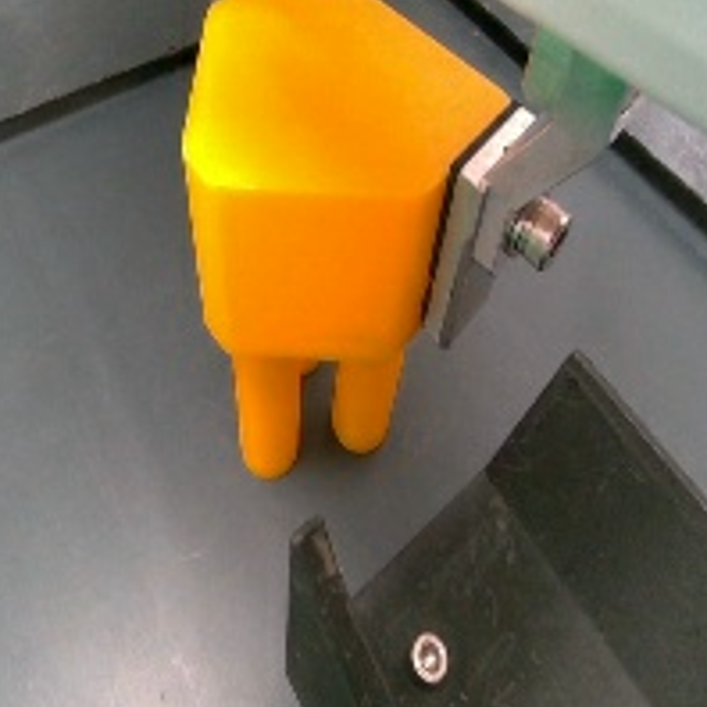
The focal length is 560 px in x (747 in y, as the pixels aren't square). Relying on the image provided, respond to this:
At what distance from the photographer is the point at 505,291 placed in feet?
0.75

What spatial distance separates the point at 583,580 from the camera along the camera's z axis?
16.8 centimetres

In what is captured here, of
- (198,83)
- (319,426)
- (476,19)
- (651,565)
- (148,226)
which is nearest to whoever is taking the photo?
(198,83)

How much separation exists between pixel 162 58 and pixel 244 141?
0.609ft

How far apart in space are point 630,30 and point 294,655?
120 millimetres

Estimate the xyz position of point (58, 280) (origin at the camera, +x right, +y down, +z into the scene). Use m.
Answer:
(-0.113, -0.021, 0.206)

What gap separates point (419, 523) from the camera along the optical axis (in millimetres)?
181

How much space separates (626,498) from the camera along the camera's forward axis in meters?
0.16

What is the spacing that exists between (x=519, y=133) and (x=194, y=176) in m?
0.06

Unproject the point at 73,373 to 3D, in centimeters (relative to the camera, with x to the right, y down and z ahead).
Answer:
(-9.8, 0.5, 19.0)

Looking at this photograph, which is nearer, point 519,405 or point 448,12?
point 519,405

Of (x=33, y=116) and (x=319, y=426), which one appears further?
(x=33, y=116)

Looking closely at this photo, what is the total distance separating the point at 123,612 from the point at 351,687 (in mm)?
89

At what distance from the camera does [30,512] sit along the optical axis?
167 millimetres

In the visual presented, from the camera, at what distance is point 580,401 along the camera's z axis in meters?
0.17

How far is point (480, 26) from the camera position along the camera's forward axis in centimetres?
31.0

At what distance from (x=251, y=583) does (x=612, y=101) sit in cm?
13.3

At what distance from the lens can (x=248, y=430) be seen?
16.9 cm

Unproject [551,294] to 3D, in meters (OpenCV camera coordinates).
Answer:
(0.079, -0.018, 0.230)

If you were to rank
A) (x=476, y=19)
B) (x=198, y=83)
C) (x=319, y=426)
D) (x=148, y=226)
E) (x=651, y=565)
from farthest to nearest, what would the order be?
(x=476, y=19) → (x=148, y=226) → (x=319, y=426) → (x=651, y=565) → (x=198, y=83)

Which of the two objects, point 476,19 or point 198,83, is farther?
point 476,19

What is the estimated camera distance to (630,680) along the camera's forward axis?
161 mm

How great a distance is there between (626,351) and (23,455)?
21.8 centimetres
